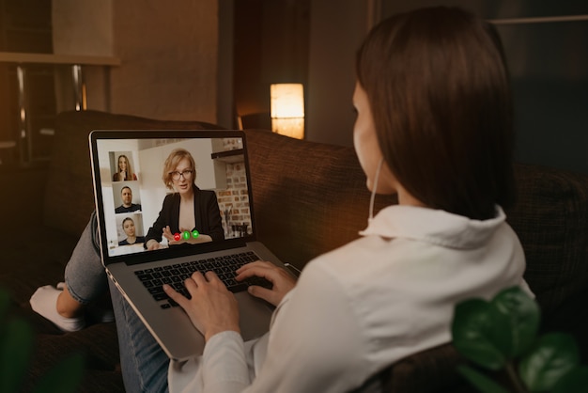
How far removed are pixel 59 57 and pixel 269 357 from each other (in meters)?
2.17

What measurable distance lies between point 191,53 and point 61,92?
655mm

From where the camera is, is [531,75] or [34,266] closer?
[34,266]

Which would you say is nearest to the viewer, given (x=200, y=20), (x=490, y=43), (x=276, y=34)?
(x=490, y=43)

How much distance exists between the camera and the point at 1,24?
3.10 m

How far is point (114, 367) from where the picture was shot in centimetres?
133

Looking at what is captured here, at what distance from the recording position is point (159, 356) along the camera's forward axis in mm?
1074

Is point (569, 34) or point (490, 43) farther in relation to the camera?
point (569, 34)

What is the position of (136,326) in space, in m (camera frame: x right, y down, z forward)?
(-0.28, 0.23, 1.11)

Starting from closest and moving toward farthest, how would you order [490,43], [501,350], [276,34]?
[501,350] → [490,43] → [276,34]

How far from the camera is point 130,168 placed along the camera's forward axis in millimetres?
1265

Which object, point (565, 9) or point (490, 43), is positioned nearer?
point (490, 43)

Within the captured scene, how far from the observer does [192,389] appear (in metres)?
0.94

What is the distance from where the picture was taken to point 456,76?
0.67m

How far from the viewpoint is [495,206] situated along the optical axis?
0.78 m

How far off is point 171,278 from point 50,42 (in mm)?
2445

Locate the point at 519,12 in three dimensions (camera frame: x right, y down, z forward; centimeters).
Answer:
(123, -100, 334)

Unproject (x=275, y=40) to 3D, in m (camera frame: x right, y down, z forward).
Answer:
(-0.11, -0.95, 3.76)

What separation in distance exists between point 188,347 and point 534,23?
9.74 feet

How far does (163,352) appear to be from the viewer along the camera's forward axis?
3.53 ft

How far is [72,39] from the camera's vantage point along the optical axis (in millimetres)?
2902

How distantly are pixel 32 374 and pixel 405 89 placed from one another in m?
0.93

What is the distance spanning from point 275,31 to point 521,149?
160cm
